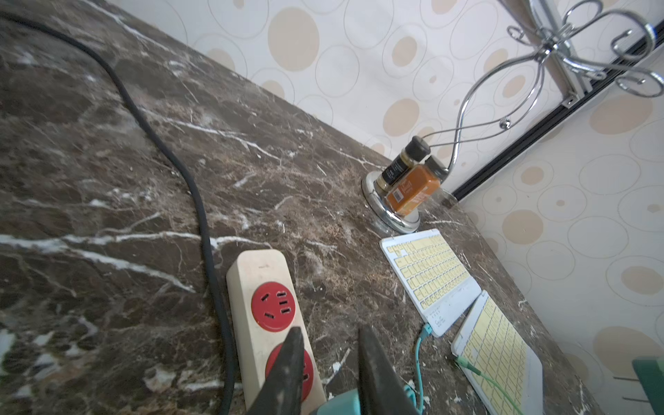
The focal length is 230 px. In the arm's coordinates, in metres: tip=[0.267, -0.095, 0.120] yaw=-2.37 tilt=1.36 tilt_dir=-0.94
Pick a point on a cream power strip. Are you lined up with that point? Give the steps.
Cream power strip: pixel (266, 310)
Where the gripper would land if lowered straight down: (235, 399)
Gap right in the image ≈ 0.000 m
Gap up in the image ≈ 0.047 m
Image right, in the arm's axes = (cos(yaw), sin(yaw)) = (cos(-2.37), sin(-2.37)) = (-0.717, -0.697)
Image up, in the arm's axes = (-sin(yaw), cos(yaw)) = (0.697, -0.717)
Move = gap right × image right + gap up × image up = 0.000 × (-0.717, -0.697) + 0.047 × (0.697, -0.717) = (0.033, -0.034) m
Target = tip + move = (0.267, -0.095) + (0.033, -0.034) = (0.300, -0.129) m
Distance to move = √(0.033² + (-0.034)²) = 0.047 m
Lined up (within 0.02 m)? 0.047 ≥ 0.02, so no
